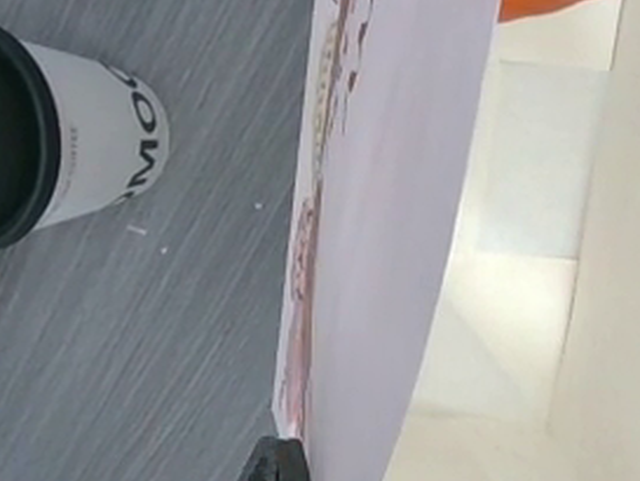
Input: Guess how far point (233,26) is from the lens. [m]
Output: 0.426m
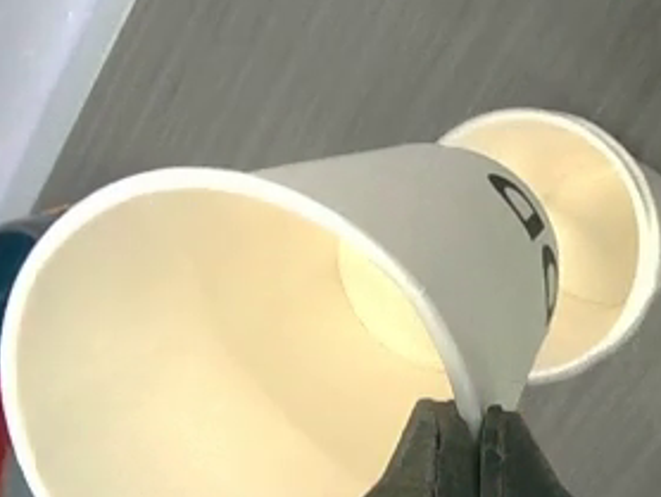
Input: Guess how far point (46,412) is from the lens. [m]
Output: 0.173m
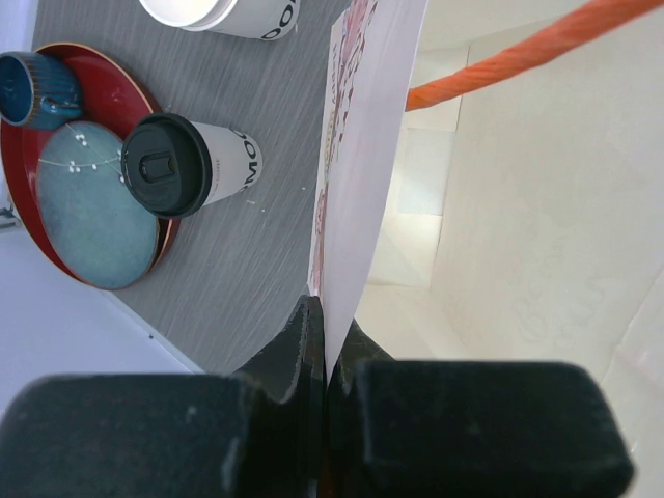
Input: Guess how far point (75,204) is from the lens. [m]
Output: 0.530m
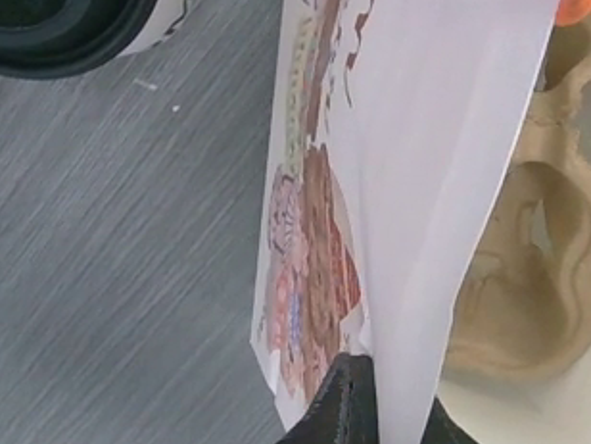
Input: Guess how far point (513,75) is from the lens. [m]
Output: 0.110m
